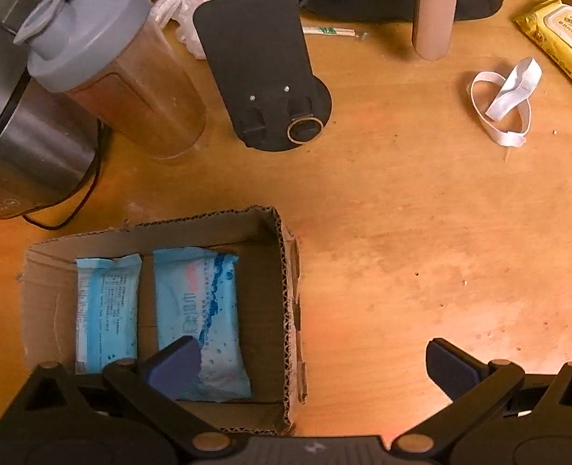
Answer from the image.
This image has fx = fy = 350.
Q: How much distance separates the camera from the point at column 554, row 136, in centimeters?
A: 24.9
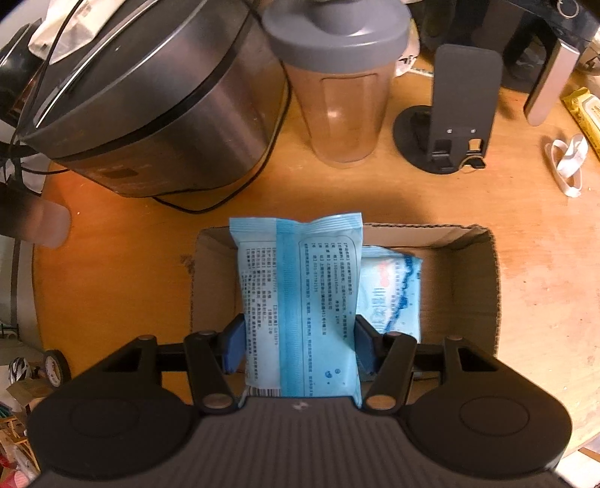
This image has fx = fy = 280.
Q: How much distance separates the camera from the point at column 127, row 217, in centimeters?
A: 30.9
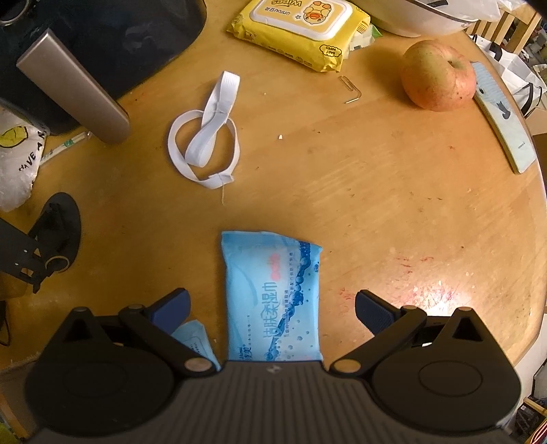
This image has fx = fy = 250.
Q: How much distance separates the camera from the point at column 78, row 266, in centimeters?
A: 20.8
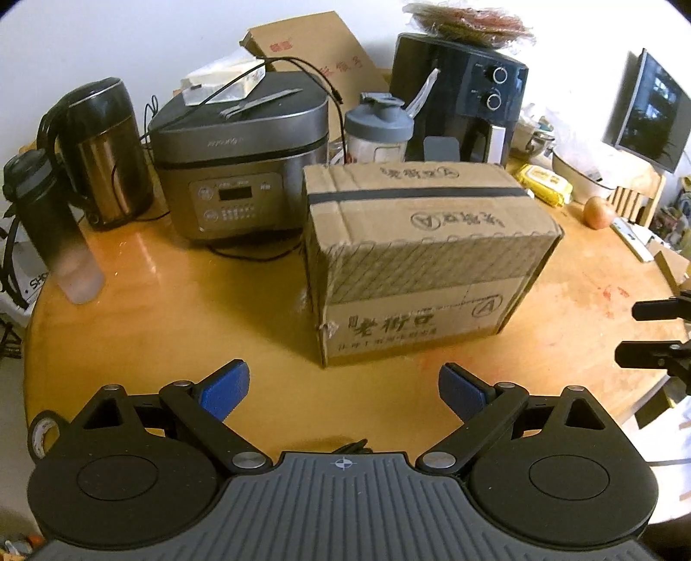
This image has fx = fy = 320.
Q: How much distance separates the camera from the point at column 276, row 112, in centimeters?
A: 29.0
